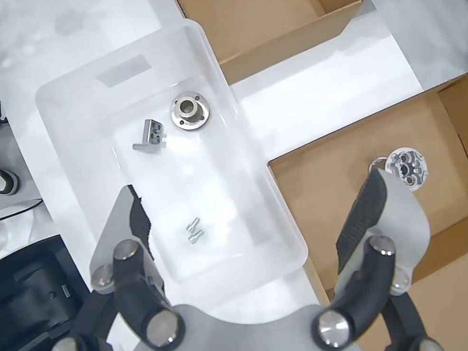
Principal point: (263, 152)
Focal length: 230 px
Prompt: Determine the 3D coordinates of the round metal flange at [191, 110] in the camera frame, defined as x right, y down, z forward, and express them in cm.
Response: -10.0, -7.4, 33.4

